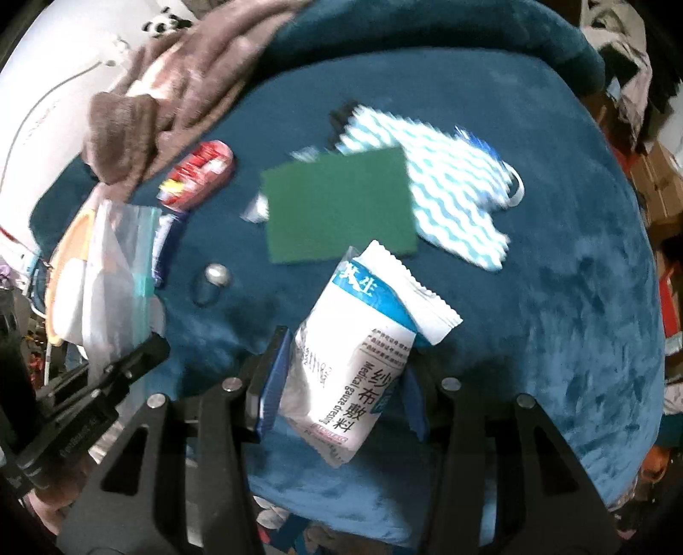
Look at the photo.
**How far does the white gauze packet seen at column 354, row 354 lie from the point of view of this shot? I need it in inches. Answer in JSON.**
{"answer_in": 3.7}

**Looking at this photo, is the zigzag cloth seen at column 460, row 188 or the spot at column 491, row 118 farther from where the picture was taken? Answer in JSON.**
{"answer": "spot at column 491, row 118"}

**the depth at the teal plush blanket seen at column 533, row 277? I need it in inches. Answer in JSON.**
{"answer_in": 7.6}

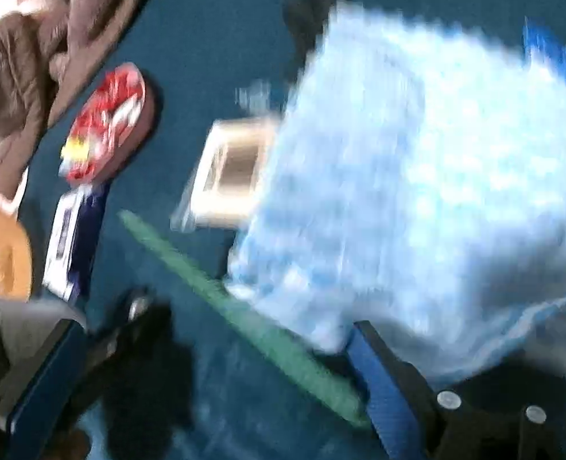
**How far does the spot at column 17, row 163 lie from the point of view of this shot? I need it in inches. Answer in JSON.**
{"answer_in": 20.1}

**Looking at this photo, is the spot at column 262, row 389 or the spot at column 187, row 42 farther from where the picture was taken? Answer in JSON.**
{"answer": "spot at column 187, row 42"}

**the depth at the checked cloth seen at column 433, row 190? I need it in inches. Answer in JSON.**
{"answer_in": 5.8}

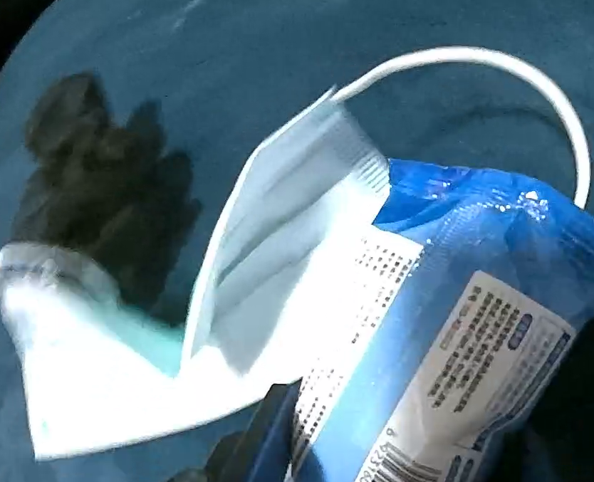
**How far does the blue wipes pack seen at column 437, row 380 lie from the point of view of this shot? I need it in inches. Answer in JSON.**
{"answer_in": 3.2}

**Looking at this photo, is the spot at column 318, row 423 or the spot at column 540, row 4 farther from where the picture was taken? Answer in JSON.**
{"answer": "spot at column 540, row 4"}

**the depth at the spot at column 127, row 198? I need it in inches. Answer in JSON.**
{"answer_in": 6.3}

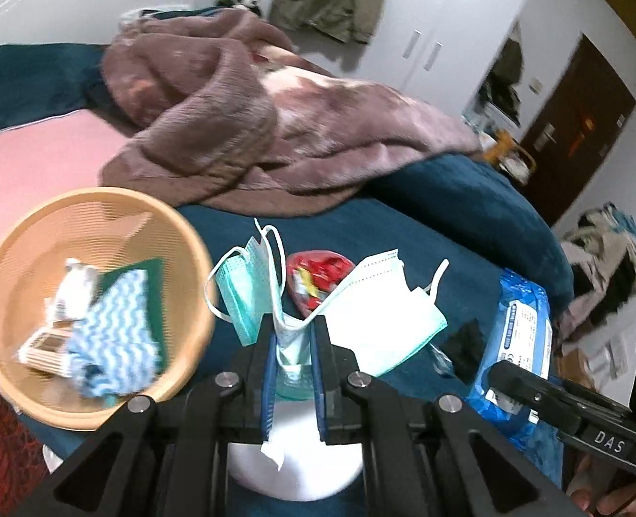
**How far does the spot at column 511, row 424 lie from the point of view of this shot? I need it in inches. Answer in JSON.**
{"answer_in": 5.2}

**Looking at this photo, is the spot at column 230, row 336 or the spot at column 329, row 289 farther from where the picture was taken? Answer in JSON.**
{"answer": "spot at column 329, row 289"}

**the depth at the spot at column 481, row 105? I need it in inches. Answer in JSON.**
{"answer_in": 57.0}

